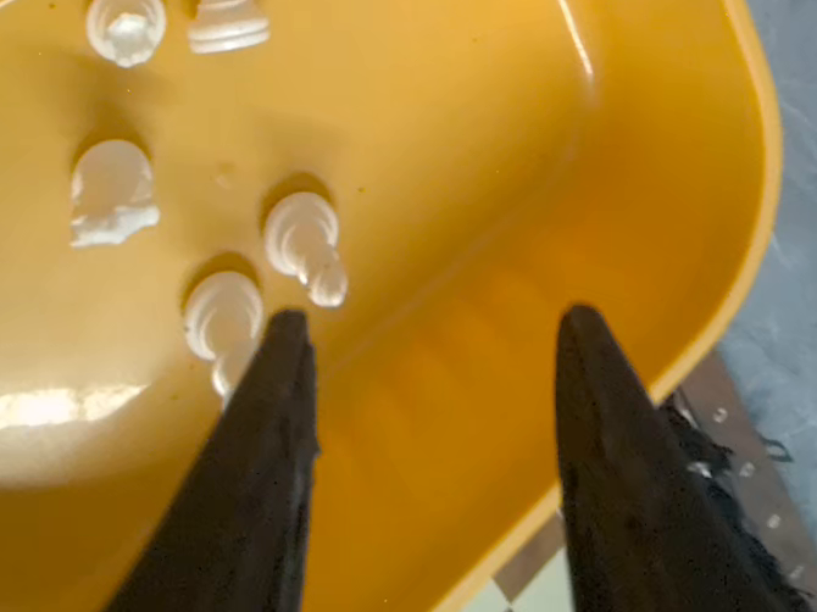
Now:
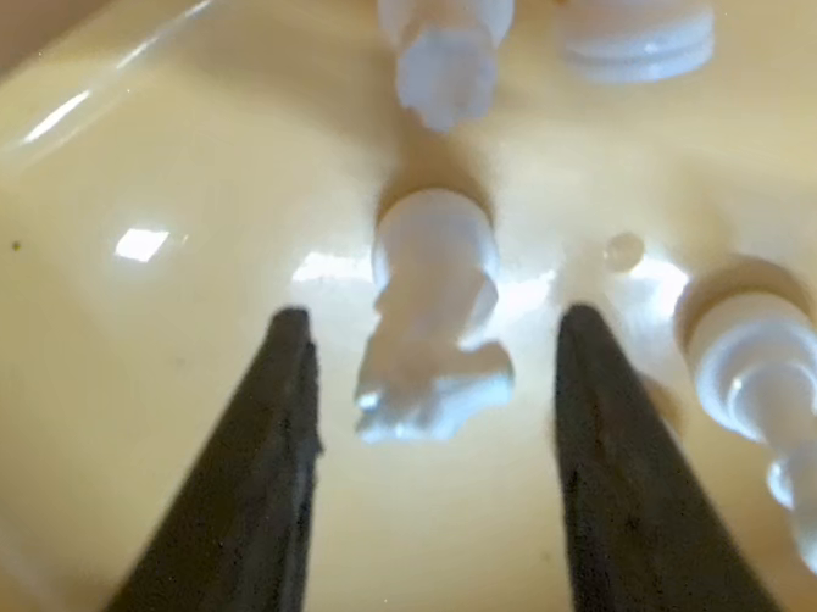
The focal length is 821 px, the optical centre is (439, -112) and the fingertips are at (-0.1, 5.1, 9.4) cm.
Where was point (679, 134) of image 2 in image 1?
[256, 100]
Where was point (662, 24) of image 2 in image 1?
[239, 21]
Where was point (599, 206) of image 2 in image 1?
[213, 147]
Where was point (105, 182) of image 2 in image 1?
out of view
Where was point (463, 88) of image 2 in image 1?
[139, 48]
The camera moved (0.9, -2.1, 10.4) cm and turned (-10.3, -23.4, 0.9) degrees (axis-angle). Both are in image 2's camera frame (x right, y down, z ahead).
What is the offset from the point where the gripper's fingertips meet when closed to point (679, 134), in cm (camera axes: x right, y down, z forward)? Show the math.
In image 1: (256, 100)
Lens distortion: small
With the camera's turn undone = (256, 100) rotated by (10.3, 23.4, -0.9) degrees = (599, -55)
Parallax in y = -55 − 134 = -189 px
Pixels from centre = -55 − (-112) = 57 px
Depth = (focal length × move down − pixels from centre × move ahead) / parallax = (821 × (-2.1) − 57 × 10.4) / (-189) = (-1724.1 − 592.8) / (-189) = -2316.9 / (-189) = 12.3 cm
Right of the camera ≈ 3.6 cm
Down from the camera ≈ 3.4 cm
From the fingertips = (right, down, depth) − fingertips = (3.6, 3.4, 12.3) − (-0.1, 5.1, 9.4) = (3.7, -1.7, 2.9) cm
Would closing now pinch that exact spot? no
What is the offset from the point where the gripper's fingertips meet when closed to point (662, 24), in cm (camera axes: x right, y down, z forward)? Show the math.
In image 1: (239, 21)
Lens distortion: small
With the camera's turn undone = (239, 21) rotated by (10.3, 23.4, -0.9) degrees = (582, -130)
Parallax in y = -130 − 24 = -154 px
Pixels from centre = -130 − (-112) = -18 px
Depth = (focal length × move down − pixels from centre × move ahead) / parallax = (821 × (-2.1) − (-18) × 10.4) / (-154) = (-1724.1 − (-187.2)) / (-154) = -1536.9 / (-154) = 10.0 cm
Right of the camera = (x − centre x) × depth / focal length = (662 − 439) × 10.0 / 821 = 2.7 cm
Down from the camera = (y − centre y) × depth / focal length = (24 − (-112)) × 10.0 / 821 = 1.7 cm
From the fingertips = (right, down, depth) − fingertips = (2.7, 1.7, 10.0) − (-0.1, 5.1, 9.4) = (2.8, -3.4, 0.6) cm
Would closing now pinch that exact spot? no
